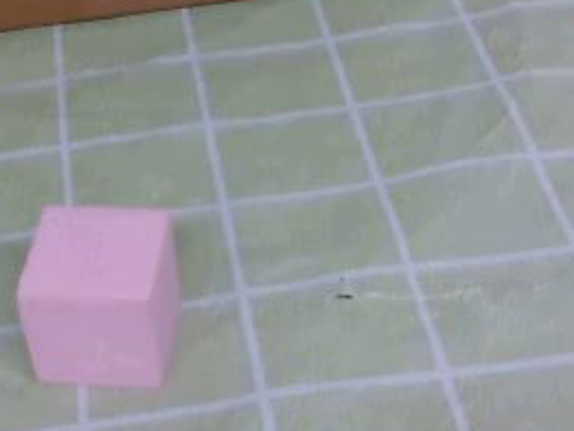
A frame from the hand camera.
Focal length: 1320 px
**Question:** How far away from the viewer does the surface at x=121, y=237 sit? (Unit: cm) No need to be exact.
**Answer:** About 36 cm.

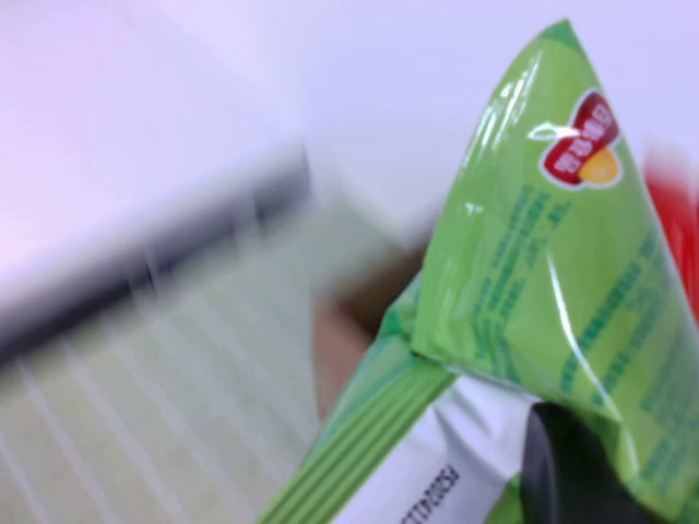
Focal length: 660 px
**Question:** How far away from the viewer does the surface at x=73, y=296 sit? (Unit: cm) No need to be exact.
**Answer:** About 70 cm.

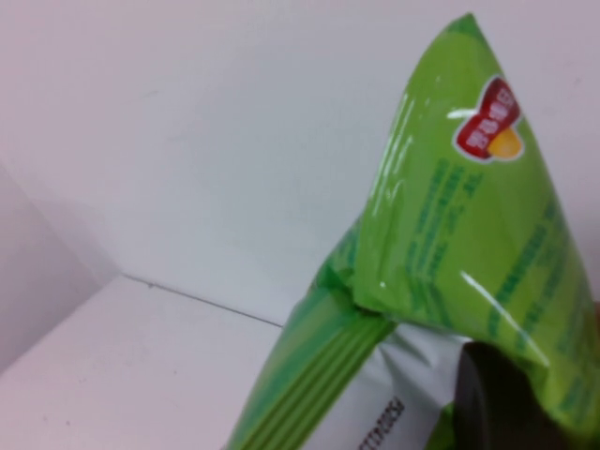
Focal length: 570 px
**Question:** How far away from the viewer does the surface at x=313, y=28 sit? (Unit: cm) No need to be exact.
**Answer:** About 33 cm.

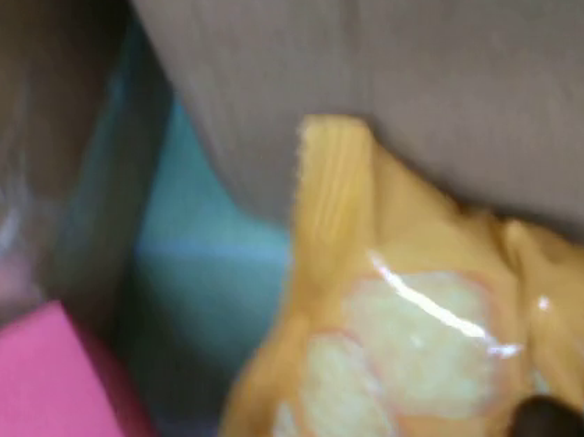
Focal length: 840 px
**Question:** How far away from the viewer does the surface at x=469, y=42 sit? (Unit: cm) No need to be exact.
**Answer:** About 10 cm.

